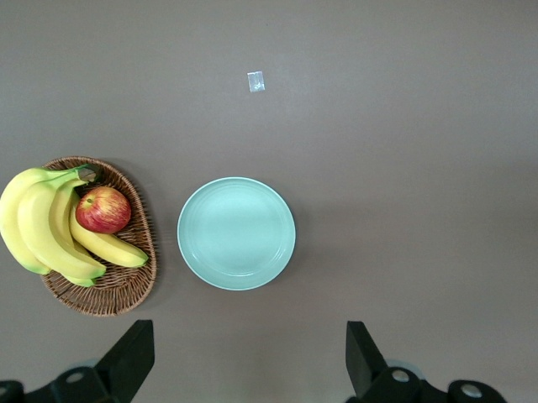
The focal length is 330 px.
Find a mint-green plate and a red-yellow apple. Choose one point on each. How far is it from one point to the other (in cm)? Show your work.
Mint-green plate: at (236, 227), depth ≈ 56.2 cm
Red-yellow apple: at (103, 210), depth ≈ 49.1 cm
Gap across the image ≈ 19.7 cm
Depth gap = 56.2 − 49.1 = 7.1 cm
Total distance = √(gap across the image² + depth gap²) = √(19.7² + 7.1²) = 20.9 cm
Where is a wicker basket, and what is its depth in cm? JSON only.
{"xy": [118, 291], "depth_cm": 58.1}
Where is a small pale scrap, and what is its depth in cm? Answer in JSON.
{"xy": [256, 84], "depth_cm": 52.0}
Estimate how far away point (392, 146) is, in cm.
53.7
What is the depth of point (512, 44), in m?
0.504
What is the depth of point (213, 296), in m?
0.593
